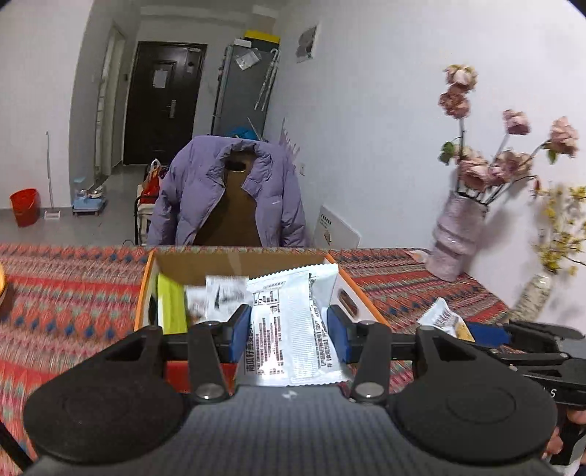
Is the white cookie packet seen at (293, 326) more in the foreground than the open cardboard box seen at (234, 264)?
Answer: yep
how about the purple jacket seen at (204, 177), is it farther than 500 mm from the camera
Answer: yep
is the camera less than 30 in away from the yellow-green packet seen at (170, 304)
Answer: yep
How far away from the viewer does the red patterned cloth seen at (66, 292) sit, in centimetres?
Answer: 35.0 cm, roughly.
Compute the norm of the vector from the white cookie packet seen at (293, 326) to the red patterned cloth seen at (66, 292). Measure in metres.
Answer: Roughly 0.453 m in a straight line.
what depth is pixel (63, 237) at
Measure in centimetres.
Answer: Estimated at 168.4 cm.
